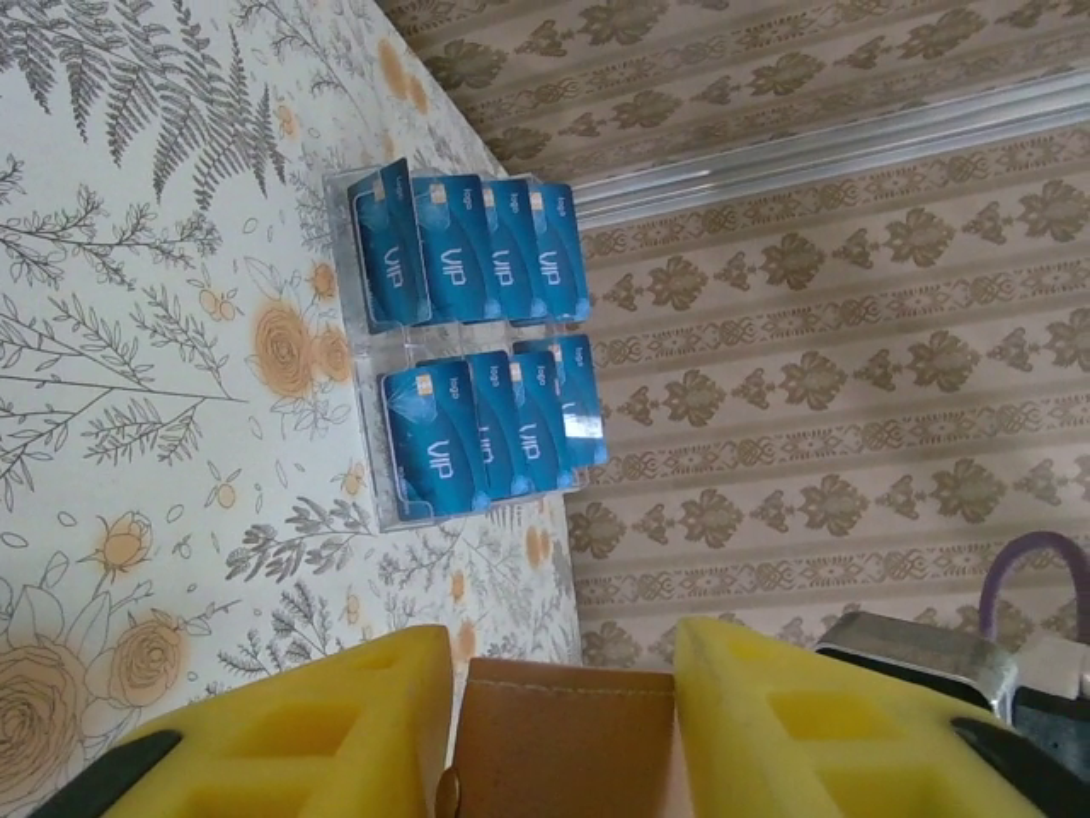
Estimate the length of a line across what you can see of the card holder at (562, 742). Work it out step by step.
Real size ≈ 3.1 cm
Edge pixels: (457, 737), (673, 737)
Apparent size = 673 - 457 = 216 px
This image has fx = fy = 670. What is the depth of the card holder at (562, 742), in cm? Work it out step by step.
Depth = focal length · real size / apparent size = 670 · 3.1 / 216 = 9.6 cm
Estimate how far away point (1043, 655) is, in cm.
15.4
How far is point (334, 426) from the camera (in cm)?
33.8
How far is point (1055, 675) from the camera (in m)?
0.148
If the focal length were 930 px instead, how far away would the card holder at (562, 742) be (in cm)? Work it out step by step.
Depth = focal length · real size / apparent size = 930 · 3.1 / 216 = 13.3 cm
